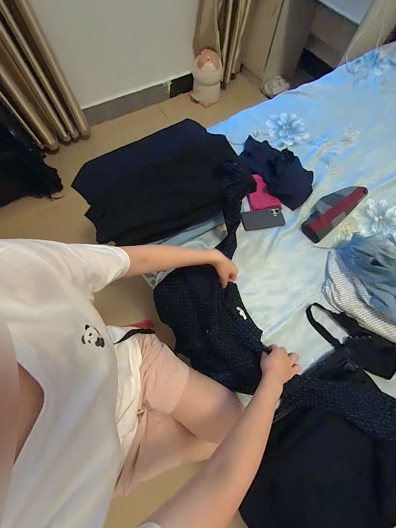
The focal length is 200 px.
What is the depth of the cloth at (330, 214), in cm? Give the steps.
Edges: (308, 238), (362, 186)
Actual size across the line of sight ≈ 28.9 cm
Apparent size = √((362 - 308)² + (238 - 186)²) = 75 px
Distance = focal length · actual size / apparent size = 200 · 28.9 / 75 = 77.1 cm
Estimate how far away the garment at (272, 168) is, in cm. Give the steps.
Edges: (246, 138), (307, 199)
Actual size across the line of sight ≈ 35.7 cm
Apparent size = √((307 - 246)² + (199 - 138)²) = 86 px
Distance = focal length · actual size / apparent size = 200 · 35.7 / 86 = 83.0 cm
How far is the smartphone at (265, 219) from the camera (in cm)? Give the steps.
Edges: (241, 222), (283, 216)
Actual size across the line of sight ≈ 16.5 cm
Apparent size = √((283 - 241)² + (222 - 216)²) = 42 px
Distance = focal length · actual size / apparent size = 200 · 16.5 / 42 = 78.6 cm
